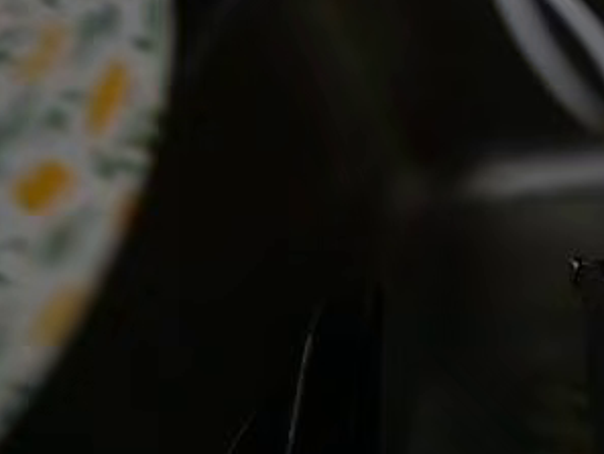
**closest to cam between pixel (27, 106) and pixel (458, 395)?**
pixel (27, 106)

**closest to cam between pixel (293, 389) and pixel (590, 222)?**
pixel (293, 389)

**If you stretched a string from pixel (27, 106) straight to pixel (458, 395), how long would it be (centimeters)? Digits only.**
24.3

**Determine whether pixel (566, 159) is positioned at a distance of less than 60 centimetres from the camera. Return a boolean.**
true

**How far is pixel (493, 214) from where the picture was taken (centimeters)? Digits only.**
42.7

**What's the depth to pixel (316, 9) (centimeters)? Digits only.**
38.4

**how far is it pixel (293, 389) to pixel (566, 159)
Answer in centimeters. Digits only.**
36.4

